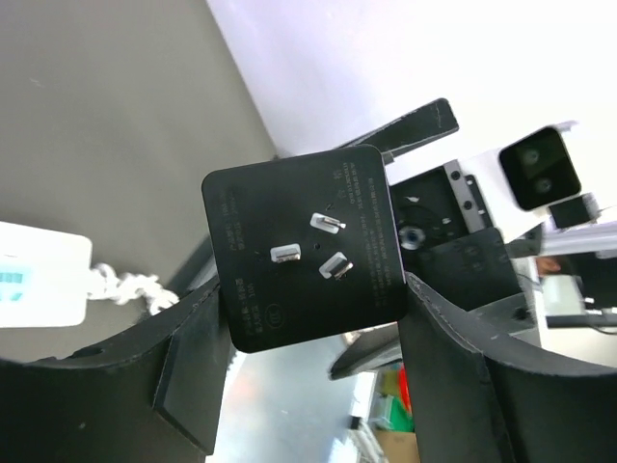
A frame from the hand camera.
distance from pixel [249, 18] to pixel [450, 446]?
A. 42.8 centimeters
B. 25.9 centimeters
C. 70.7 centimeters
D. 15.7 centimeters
C

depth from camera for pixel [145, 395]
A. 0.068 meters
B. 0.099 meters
A

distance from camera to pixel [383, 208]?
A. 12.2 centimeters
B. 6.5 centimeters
A

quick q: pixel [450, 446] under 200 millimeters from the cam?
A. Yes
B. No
A

